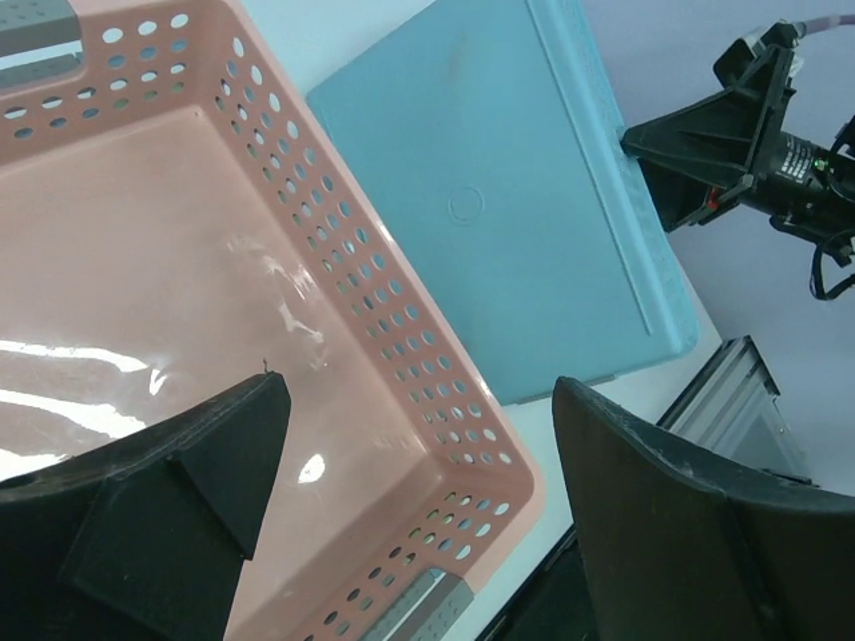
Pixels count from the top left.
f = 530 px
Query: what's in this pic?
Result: A wrist camera view of an empty pink basket and a light blue lid-like panel on a white surface, with another robot gripper at the panel's edge.
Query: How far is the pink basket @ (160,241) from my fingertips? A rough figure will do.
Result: Around 201mm.
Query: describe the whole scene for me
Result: An empty, glossy pink plastic basket with perforated sides and grey handles fills the left side, with the camera's own dark gripper fingers in front of it. Next to it is a flat light blue piece with a raised edge, and a second black robot gripper is at that edge on the upper right. They're over a white surface, with a pale wall or floor and some metal framing beyond.
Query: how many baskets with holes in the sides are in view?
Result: Just one
